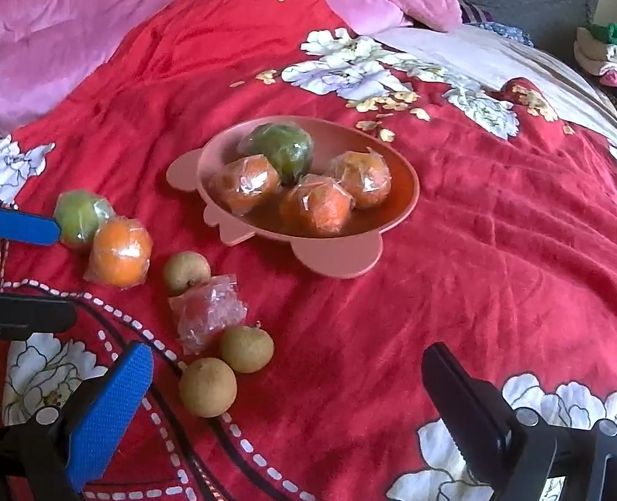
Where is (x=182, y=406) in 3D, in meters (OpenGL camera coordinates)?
(-0.057, -0.072, -0.134)

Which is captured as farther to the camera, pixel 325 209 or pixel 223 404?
pixel 325 209

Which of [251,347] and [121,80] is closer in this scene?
[251,347]

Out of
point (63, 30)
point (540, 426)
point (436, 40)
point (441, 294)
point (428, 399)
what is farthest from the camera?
point (436, 40)

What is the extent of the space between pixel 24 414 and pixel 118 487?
68 millimetres

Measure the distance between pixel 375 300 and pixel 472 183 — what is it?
0.15 m

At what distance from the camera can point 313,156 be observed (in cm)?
24.8

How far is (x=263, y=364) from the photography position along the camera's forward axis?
14.5cm

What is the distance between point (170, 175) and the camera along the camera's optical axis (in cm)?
21.7

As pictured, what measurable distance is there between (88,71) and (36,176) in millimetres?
201

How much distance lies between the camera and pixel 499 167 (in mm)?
253

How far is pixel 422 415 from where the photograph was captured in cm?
12.7

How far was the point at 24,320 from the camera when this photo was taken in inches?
3.86

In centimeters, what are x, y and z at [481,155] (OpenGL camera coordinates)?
(16.2, 8.8, -27.4)

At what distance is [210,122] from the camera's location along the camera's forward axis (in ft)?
0.89

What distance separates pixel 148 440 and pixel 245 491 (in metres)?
0.05

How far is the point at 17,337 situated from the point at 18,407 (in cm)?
6.3

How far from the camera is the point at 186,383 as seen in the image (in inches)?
5.08

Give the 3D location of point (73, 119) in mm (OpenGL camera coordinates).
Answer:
(-291, 167, -322)

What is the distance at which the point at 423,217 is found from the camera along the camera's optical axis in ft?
0.70

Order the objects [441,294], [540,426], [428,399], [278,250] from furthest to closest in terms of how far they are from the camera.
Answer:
1. [278,250]
2. [441,294]
3. [428,399]
4. [540,426]

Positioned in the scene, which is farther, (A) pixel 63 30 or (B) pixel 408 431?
(A) pixel 63 30

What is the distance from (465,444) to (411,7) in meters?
1.07
